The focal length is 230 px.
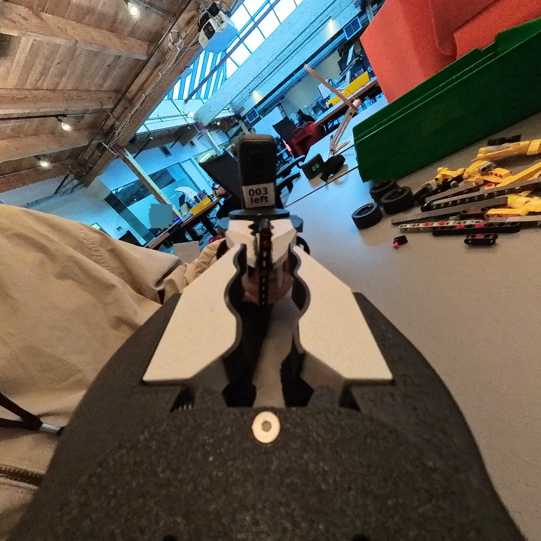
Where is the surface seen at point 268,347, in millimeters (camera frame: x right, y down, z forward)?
(-2, 97, 284)

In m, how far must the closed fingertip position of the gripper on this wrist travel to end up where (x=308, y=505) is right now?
0.126

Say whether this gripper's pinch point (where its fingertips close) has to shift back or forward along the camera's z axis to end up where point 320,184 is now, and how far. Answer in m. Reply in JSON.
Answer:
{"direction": "forward", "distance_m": 0.579}

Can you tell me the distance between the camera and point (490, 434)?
0.127m

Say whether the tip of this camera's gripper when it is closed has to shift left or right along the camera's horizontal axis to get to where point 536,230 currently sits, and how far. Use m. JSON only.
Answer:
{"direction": "right", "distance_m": 0.238}

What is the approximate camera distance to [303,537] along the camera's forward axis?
36 mm

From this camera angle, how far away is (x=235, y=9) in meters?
3.846

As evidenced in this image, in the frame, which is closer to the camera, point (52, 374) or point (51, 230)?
point (52, 374)

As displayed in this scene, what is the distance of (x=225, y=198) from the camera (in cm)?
377.2

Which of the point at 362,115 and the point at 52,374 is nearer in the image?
the point at 52,374

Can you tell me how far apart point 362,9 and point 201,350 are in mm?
7635

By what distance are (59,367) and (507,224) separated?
0.483 meters

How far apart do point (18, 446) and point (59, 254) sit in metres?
0.208

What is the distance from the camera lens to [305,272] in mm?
107

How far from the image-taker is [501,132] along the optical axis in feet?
1.177

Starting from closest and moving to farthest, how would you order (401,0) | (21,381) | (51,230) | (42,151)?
1. (21,381)
2. (51,230)
3. (401,0)
4. (42,151)

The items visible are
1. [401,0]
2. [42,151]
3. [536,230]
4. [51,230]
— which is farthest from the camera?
[42,151]

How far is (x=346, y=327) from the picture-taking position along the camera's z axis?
0.257 feet

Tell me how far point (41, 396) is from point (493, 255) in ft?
1.523

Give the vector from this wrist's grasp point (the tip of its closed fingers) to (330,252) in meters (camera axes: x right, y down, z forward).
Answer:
(0.100, -0.014, 0.226)

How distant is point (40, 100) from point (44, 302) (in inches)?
200.17

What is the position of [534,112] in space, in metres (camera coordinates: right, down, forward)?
(0.395, -0.236, 0.339)

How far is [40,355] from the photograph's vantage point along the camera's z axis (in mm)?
245

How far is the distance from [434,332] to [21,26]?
4.427 metres

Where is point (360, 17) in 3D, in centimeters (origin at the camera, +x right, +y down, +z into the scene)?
(196.1, -549.2, 492.9)

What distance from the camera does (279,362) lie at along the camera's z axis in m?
0.256

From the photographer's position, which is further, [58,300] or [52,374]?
[58,300]
